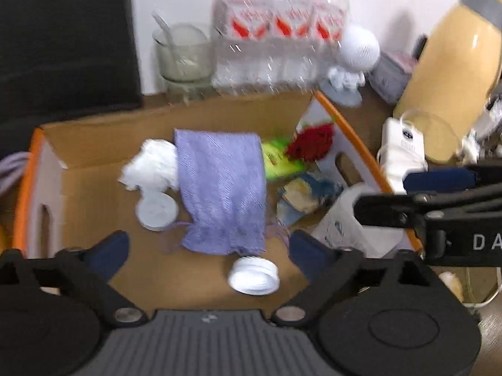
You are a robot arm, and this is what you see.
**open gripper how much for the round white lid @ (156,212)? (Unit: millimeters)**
About 43mm.

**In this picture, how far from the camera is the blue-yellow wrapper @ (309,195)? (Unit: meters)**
About 0.279m.

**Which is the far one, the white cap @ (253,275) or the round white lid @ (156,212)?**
The round white lid.

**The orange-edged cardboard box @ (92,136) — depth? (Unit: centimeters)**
About 28.3cm.

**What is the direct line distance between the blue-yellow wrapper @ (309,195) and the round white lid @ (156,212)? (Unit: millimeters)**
About 158mm.

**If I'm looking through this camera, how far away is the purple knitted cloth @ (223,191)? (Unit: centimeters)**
About 27.0cm.

